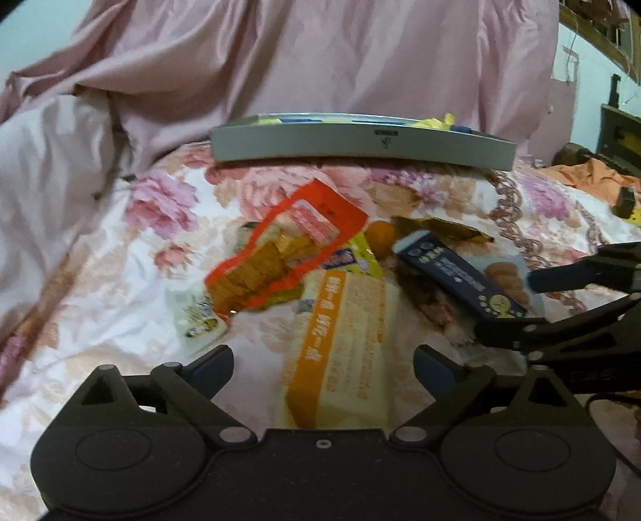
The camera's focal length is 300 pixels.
distant one of the surface at (468,328), the surface at (565,246): The surface at (565,246)
farther object (the surface at (117,317) | the surface at (147,265)): The surface at (147,265)
the surface at (200,76) camera range: 13.8 in
the surface at (574,205) vs the surface at (268,411) depth delta: 6.0 in
the surface at (200,76) to the surface at (574,205) dist: 23.2 in
